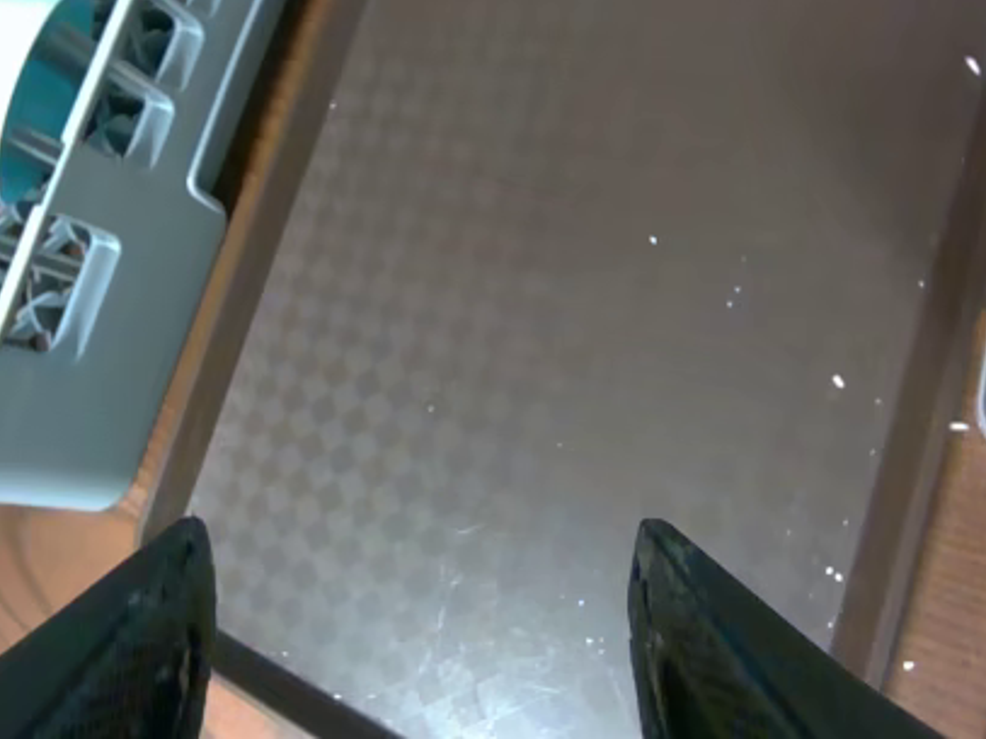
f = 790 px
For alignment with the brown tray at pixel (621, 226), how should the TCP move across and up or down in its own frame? right: 83 millimetres and down: 33 millimetres
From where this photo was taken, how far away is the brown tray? 316 millimetres
